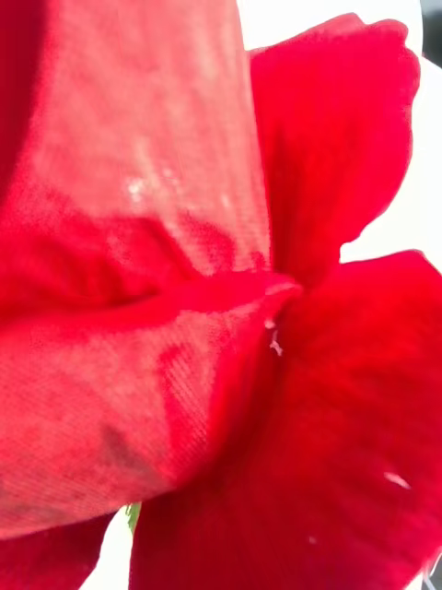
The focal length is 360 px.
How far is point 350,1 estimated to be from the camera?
23.8cm

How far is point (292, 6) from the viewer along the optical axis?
0.215m
